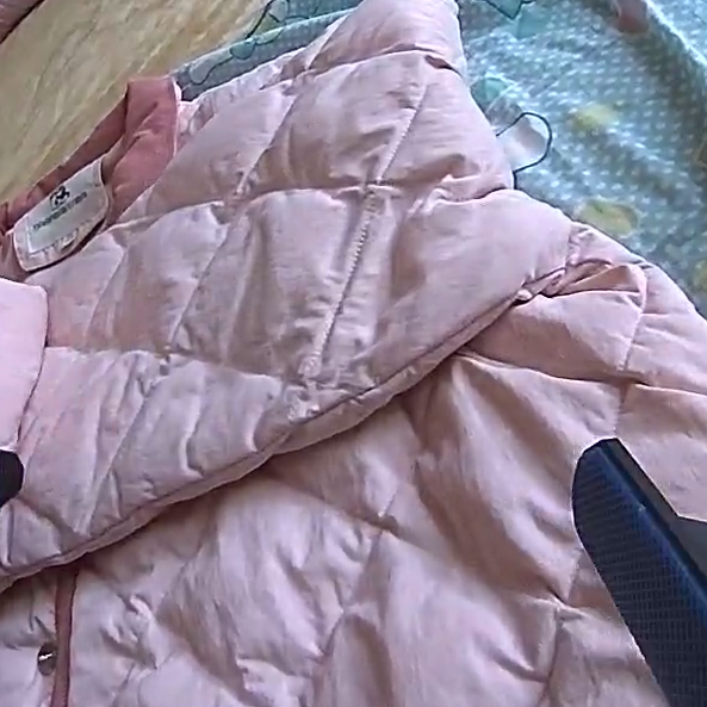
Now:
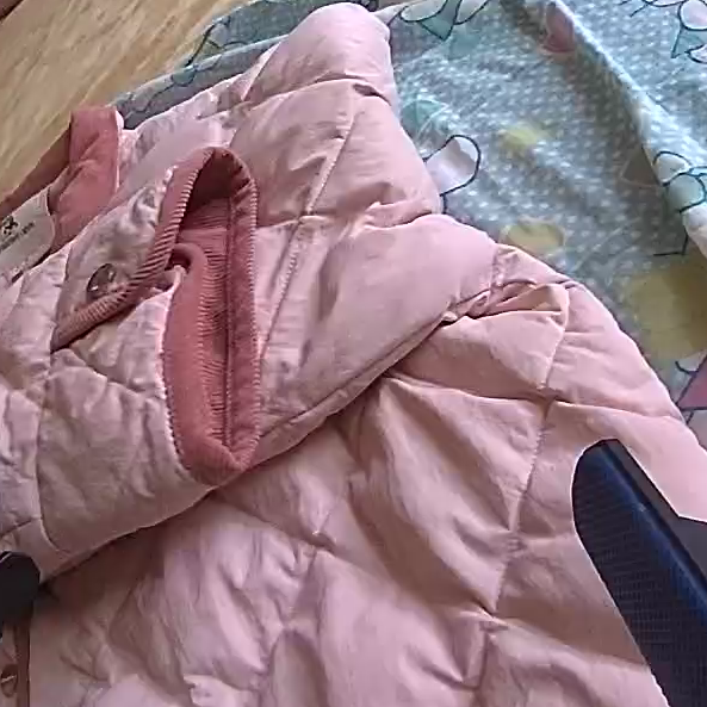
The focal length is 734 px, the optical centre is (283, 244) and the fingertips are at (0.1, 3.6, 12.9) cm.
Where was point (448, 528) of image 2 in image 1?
[522, 512]
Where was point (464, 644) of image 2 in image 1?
[535, 633]
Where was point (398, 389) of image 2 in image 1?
[471, 367]
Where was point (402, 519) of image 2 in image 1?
[474, 501]
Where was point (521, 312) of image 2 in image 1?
[598, 292]
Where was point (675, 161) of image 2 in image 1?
out of view
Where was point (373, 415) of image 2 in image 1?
[444, 394]
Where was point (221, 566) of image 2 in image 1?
[278, 547]
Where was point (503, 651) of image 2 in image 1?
[577, 641]
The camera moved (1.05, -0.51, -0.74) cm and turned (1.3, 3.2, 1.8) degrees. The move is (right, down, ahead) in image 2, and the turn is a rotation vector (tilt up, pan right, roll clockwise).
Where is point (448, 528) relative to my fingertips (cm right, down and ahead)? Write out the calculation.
Same point in image 1: (522, 512)
Lens distortion: too large to triangulate
Depth ≈ 18.9 cm
Right of the camera ≈ 4.6 cm
Down from the camera ≈ 7.9 cm
Offset = (right, down, depth) − fingertips = (4.6, 7.9, 18.9) − (0.1, 3.6, 12.9) = (4.5, 4.3, 6.0) cm
Between the fingers? no
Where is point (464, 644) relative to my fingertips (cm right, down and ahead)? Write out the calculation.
Same point in image 1: (535, 633)
Lens distortion: too large to triangulate
Depth ≈ 16.8 cm
Right of the camera ≈ 4.7 cm
Down from the camera ≈ 10.5 cm
Offset = (right, down, depth) − fingertips = (4.7, 10.5, 16.8) − (0.1, 3.6, 12.9) = (4.6, 6.9, 3.9) cm
Between the fingers? no
